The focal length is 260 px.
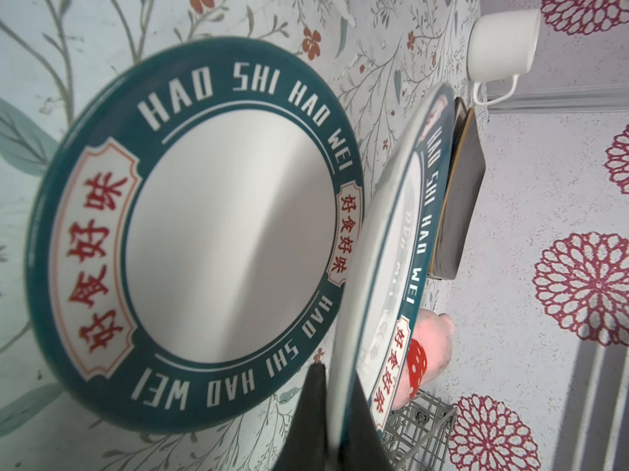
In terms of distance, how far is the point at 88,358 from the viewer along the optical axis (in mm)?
96

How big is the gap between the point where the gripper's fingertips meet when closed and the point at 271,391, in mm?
98

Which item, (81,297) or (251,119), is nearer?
(81,297)

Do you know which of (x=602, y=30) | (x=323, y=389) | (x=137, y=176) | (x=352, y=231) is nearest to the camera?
(x=323, y=389)

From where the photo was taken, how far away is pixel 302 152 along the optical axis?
0.545ft

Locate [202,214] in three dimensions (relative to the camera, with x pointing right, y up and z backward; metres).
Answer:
(-0.055, 0.010, -0.136)

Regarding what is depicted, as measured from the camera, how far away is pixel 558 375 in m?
0.49

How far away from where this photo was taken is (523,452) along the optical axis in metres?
0.49

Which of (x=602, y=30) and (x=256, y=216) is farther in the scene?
(x=602, y=30)

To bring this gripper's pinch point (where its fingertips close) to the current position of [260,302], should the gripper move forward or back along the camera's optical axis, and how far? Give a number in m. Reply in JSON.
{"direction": "forward", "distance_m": 0.081}

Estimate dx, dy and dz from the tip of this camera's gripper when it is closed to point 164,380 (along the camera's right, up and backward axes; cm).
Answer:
(-7.3, -1.3, -3.0)

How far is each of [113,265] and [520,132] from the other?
846 millimetres

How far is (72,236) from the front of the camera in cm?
8.7

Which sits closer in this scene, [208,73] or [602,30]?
[208,73]

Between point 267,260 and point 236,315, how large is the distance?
0.04m

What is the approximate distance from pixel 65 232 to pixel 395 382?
7.32 inches

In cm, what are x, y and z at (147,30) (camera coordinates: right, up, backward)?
(-7.0, 8.2, -11.5)

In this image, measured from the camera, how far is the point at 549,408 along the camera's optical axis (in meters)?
0.49

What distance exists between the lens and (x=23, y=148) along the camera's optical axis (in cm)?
9.9

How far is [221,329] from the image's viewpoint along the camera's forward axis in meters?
0.16

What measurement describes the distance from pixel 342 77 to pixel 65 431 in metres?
0.26

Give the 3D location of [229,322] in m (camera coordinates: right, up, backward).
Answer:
(-0.049, -0.048, -0.161)

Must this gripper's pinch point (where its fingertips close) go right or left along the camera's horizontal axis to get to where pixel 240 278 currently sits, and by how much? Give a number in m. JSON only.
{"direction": "left", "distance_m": 0.049}

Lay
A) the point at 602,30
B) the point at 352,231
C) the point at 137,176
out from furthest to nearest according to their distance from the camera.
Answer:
1. the point at 602,30
2. the point at 352,231
3. the point at 137,176

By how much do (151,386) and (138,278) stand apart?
0.04 meters

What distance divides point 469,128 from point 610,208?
1.542ft

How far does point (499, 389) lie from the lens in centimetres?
53.9
